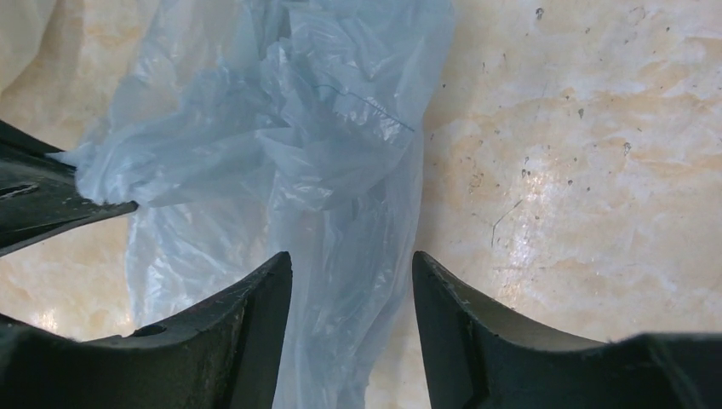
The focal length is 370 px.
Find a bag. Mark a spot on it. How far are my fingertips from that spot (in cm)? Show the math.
Where the fingertips would meet: at (351, 257), depth ≈ 14.9 cm
Bag: at (299, 153), depth ≈ 21.9 cm
Ahead = object depth - fingertip depth = 21.9 - 14.9 = 7.0 cm
Right of the fingertips ≈ -3.3 cm
Down from the fingertips ≈ -5.2 cm
Straight-line distance = sqrt(ahead^2 + right^2 + down^2) = sqrt(7.0^2 + (-3.3)^2 + (-5.2)^2) = 9.3 cm
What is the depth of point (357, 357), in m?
0.25
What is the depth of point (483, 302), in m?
0.09
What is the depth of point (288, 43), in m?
0.21
